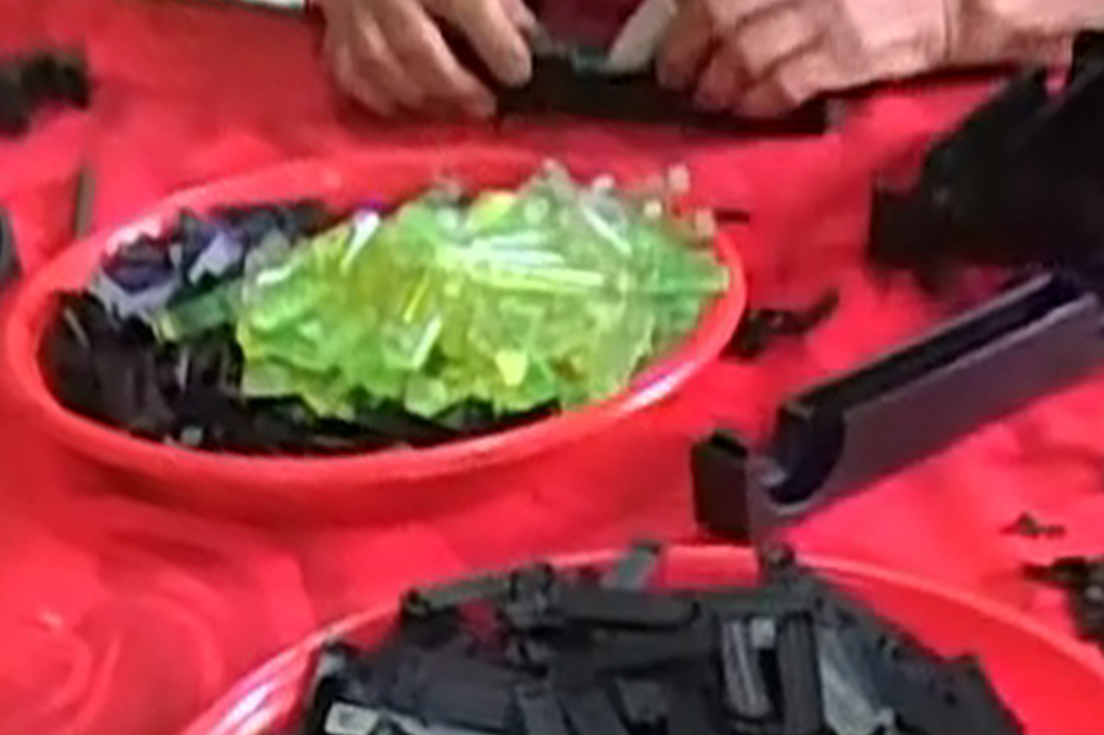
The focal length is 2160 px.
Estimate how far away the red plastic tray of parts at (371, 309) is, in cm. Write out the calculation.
Edge pixels: (7, 327), (739, 327)
Physical size ≈ 25.4 cm
Apparent size = 739 − 7 = 732 px
Distance from the camera = focal length × physical size ÷ apparent size = 2160 × 25.4 ÷ 732 = 75.0 cm
